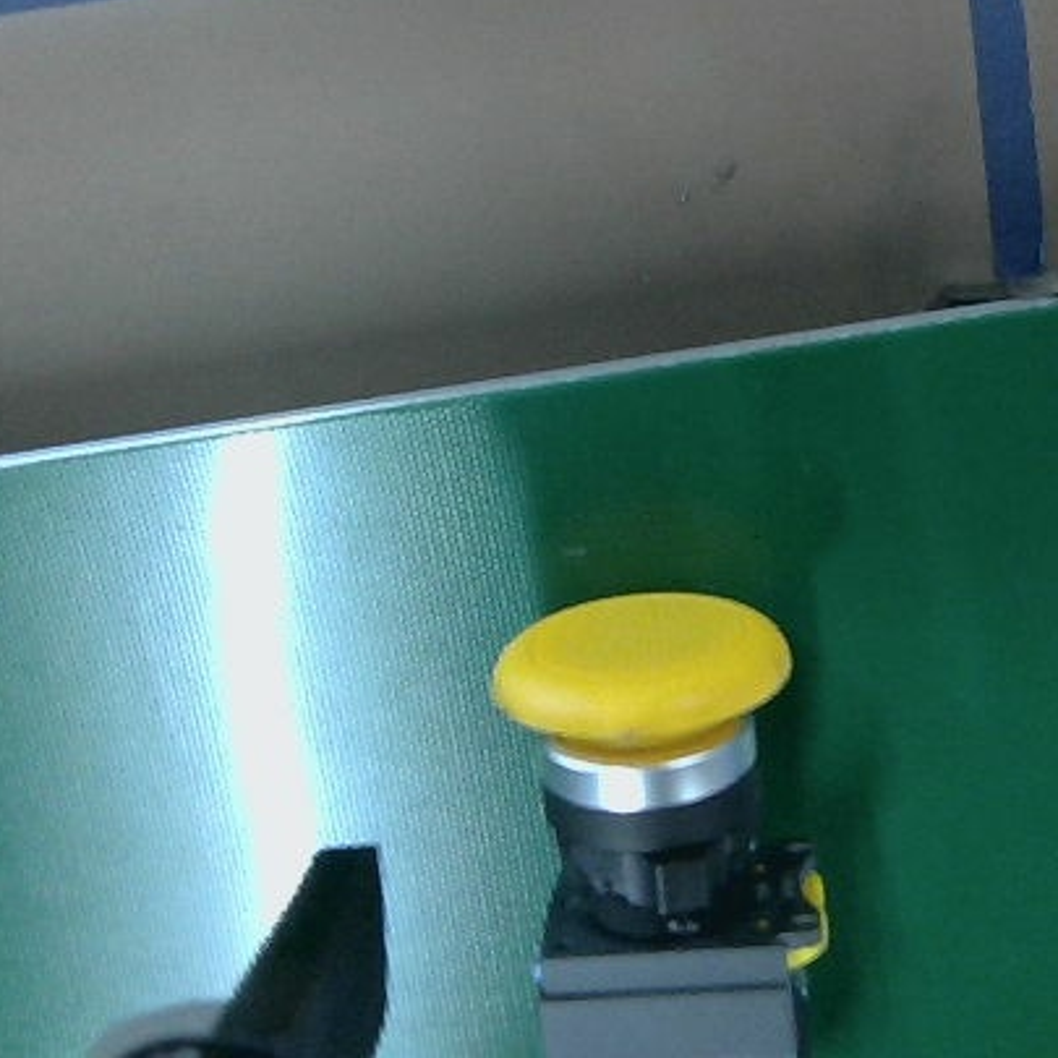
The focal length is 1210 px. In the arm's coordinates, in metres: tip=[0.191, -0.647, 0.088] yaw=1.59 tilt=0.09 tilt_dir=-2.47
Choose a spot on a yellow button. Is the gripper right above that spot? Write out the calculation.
Yellow button: pixel (643, 706)
Where the gripper would land: (744, 861)
Offset right in the picture ≈ -0.013 m
Offset up in the picture ≈ 0.023 m
Picture right, in the arm's axes = (cos(yaw), sin(yaw)) = (cos(1.59), sin(1.59)) = (-0.019, 1.000)
Picture up, in the arm's axes = (-sin(yaw), cos(yaw)) = (-1.000, -0.019)
Move = offset right · picture right + offset up · picture up = -0.013 · (-0.019, 1.000) + 0.023 · (-1.000, -0.019) = (-0.023, -0.013) m
Target = tip + move = (0.191, -0.647) + (-0.023, -0.013) = (0.168, -0.660) m
Length of the move = √((-0.023)² + (-0.013)²) = 0.026 m
Lined up (within 0.02 m)? 0.026 ≥ 0.02, so no
